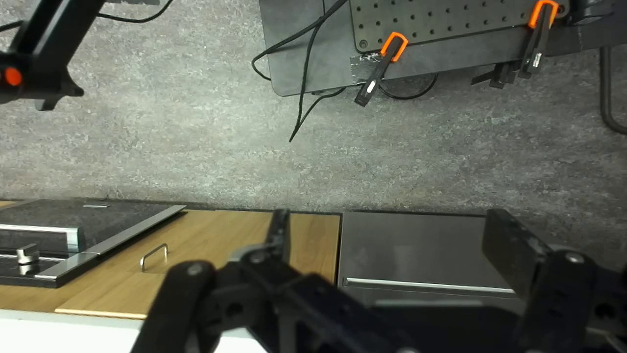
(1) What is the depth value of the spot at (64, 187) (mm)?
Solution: 1516 mm
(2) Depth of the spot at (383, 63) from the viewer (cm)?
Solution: 53.9 cm
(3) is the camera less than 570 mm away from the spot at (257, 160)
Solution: no
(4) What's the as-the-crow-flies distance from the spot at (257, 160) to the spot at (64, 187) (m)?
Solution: 0.846 m
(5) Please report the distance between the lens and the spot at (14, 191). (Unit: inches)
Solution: 60.7 in
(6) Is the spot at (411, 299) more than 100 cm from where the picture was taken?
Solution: no
